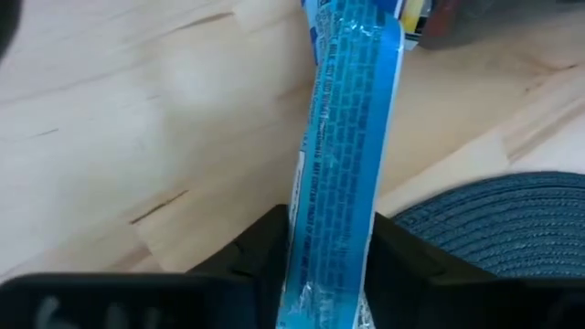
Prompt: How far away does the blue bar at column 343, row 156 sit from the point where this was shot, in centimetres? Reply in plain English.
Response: Approximately 7.9 cm.

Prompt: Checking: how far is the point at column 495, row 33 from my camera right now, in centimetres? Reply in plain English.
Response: Maybe 12.3 cm.

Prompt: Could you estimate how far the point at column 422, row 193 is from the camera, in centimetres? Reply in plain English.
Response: 12.3 cm from the camera.

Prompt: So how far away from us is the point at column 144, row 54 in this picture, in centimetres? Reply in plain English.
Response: I'd estimate 9.2 cm.

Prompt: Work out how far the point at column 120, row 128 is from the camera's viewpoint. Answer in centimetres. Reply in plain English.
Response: 9.2 cm.

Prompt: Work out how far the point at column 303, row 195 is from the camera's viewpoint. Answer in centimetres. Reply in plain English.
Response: I'd say 8.1 cm.

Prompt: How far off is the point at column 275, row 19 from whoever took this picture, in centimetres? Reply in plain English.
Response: 10.1 cm, roughly.

